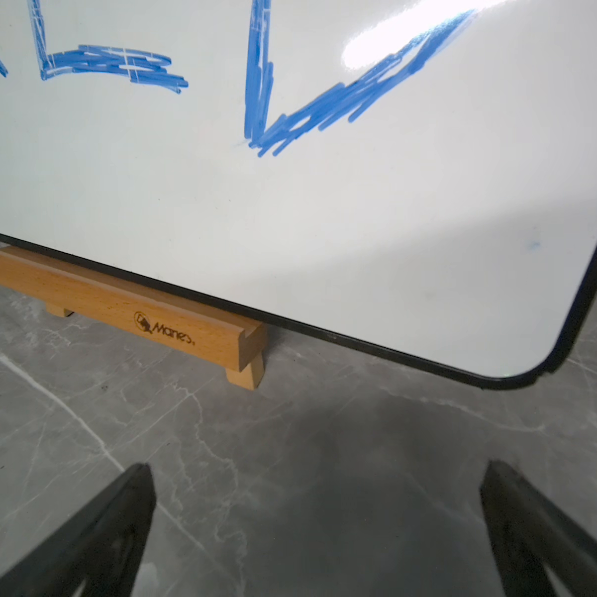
remaining fingertip advance to the wooden stand at pixel x=120, y=305?
A: 91 millimetres B: 47 millimetres
Answer:
A: 91 millimetres
In which lateral direction, left or right, does the wooden stand at pixel x=120, y=305 sit relative to the gripper?
A: right B: left
Answer:
B: left
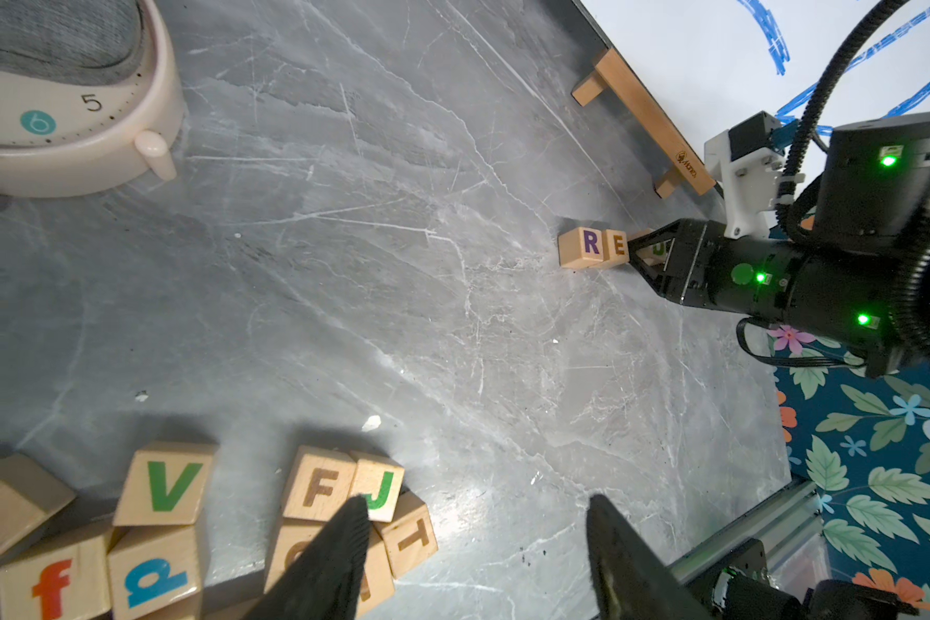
remaining fingertip advance to the word at pixel x=616, y=247?
A: 2834 millimetres B: 274 millimetres C: 1300 millimetres D: 597 millimetres
Answer:
B: 274 millimetres
In which lateral direction, left or right, does the word at pixel x=616, y=247 sit relative to the gripper?
A: left B: right
Answer:
B: right
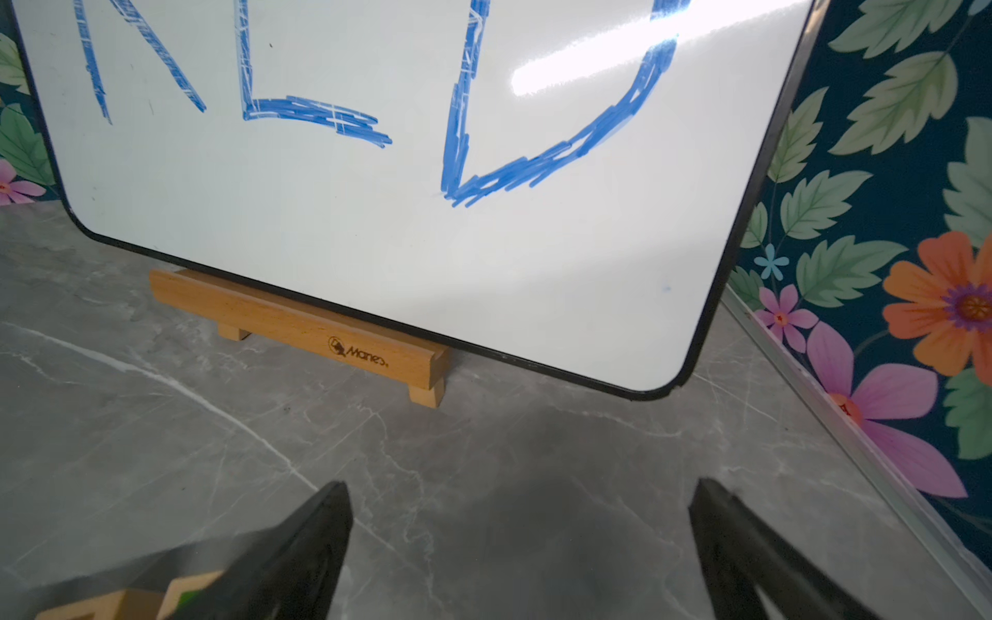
remaining fingertip advance to the wooden stand at pixel x=300, y=322?
A: 110 millimetres B: 185 millimetres C: 65 millimetres D: 39 millimetres
Answer:
A: 110 millimetres
In which lateral direction, left or right, does the wooden stand at pixel x=300, y=322 sit relative to the gripper?
A: right B: left
Answer:
B: left
